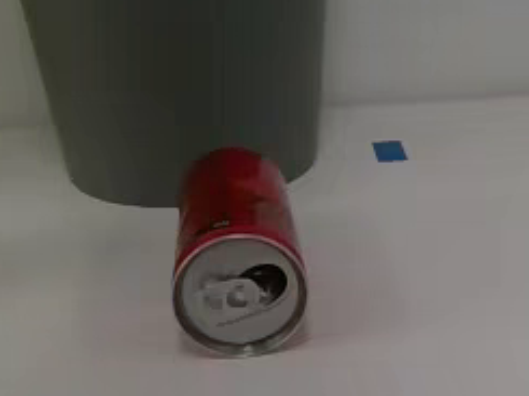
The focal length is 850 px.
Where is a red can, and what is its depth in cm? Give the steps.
Position in the image: (242, 252)
Opposite edges: (175, 252), (301, 252)
Span in the image = 301 − 175 = 126 px
Actual span ≈ 4.8 cm
Distance = focal length × actual span / span in the image = 850 × 4.8 / 126 = 32.4 cm
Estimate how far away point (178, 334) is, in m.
0.353
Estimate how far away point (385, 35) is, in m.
0.624
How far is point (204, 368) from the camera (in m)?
0.330
